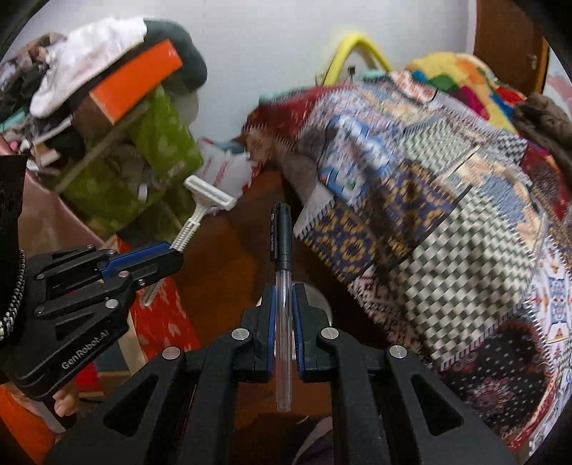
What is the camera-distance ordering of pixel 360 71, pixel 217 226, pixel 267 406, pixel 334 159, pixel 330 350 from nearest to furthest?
pixel 330 350, pixel 334 159, pixel 267 406, pixel 217 226, pixel 360 71

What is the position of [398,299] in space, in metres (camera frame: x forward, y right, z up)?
(0.305, 0.191, -0.101)

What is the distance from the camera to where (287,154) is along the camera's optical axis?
458 mm

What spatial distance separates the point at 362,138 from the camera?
307 millimetres

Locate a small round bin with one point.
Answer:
[318, 300]

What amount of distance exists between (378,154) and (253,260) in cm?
59.8

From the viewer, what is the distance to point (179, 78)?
60.0 centimetres

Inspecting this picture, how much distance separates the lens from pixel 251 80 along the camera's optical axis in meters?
0.88

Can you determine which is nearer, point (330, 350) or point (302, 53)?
point (330, 350)

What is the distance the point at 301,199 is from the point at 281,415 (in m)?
0.63

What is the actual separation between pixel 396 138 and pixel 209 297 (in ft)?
2.45

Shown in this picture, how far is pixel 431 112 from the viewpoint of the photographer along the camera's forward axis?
369 mm

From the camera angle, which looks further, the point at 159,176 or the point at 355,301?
the point at 355,301

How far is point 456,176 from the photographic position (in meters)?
0.28

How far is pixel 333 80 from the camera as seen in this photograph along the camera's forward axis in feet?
3.15

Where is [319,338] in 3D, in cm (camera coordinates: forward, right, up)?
(7.5, 1.5, -3.8)

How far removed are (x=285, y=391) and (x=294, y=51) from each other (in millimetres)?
1258

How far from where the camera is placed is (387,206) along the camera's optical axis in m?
0.31

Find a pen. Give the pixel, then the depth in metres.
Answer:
(281, 249), 0.135 metres
